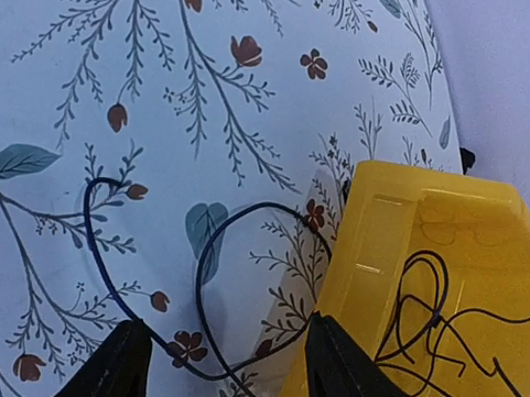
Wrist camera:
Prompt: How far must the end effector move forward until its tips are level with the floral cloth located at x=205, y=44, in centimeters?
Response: about 9.4 centimeters

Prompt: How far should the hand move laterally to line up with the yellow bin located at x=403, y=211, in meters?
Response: right: 0.070 meters

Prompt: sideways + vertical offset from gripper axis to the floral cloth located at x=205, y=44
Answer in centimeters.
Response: left: 0.7 centimeters and up: 6.0 centimeters

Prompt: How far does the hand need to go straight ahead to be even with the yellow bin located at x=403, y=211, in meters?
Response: about 0.046 meters

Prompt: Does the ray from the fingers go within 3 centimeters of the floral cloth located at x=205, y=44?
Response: no

